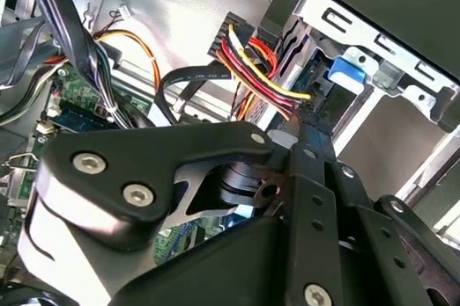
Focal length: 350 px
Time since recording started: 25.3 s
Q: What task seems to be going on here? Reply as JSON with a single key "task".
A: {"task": "working with cables or parts inside an open computer case using a gripper"}
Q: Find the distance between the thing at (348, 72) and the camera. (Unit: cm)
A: 15.9 cm, roughly.
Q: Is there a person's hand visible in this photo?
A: No, there is no hand visible in the photo.
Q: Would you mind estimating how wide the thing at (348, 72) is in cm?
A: 1.7 cm
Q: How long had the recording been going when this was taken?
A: 25.3 seconds
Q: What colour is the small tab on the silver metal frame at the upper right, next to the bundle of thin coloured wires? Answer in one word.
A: Blue
